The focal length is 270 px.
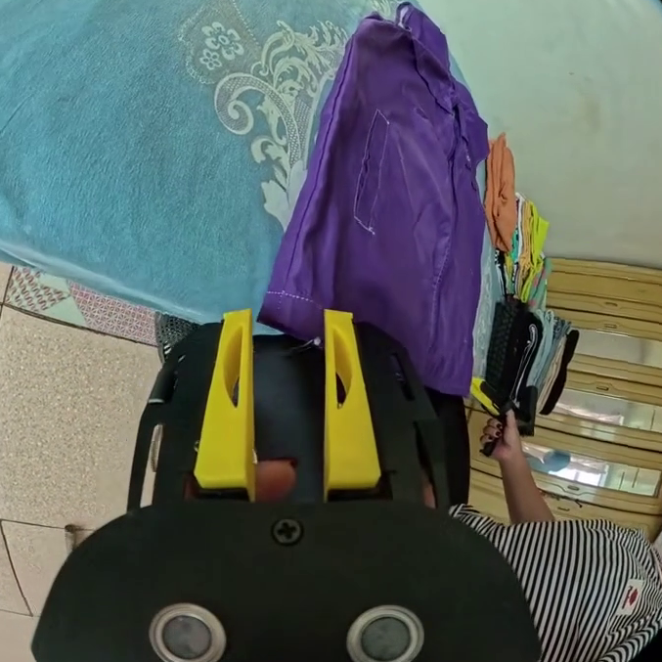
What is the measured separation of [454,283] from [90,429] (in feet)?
3.283

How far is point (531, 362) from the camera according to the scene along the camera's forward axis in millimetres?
1068

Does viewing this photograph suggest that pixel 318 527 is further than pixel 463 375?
No

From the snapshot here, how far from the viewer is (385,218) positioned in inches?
13.12

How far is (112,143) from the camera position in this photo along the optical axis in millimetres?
103

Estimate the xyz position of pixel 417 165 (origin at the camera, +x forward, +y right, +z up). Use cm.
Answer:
(39.3, 14.9, 26.5)

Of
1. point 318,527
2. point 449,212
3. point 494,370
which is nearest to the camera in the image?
point 318,527

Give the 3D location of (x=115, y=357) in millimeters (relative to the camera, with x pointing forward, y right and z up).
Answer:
(584, -570, -76)

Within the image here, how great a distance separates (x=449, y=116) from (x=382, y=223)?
1.527 ft

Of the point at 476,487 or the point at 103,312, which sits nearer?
the point at 103,312

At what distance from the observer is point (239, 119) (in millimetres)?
168

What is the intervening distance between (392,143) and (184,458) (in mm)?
431

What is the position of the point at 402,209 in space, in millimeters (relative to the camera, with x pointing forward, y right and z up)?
(365, 106, 170)

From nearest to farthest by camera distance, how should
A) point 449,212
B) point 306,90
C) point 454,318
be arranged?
1. point 306,90
2. point 449,212
3. point 454,318

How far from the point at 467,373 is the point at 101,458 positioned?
1.084 meters

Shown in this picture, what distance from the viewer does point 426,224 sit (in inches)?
16.93

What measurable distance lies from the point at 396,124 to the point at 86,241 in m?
0.429

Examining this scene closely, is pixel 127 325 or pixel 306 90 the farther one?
pixel 127 325

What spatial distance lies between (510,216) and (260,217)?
3.701 ft

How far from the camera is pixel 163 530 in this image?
4.1 centimetres

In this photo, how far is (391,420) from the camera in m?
0.080

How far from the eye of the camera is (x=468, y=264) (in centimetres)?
66.9

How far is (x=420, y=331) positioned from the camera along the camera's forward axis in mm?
453
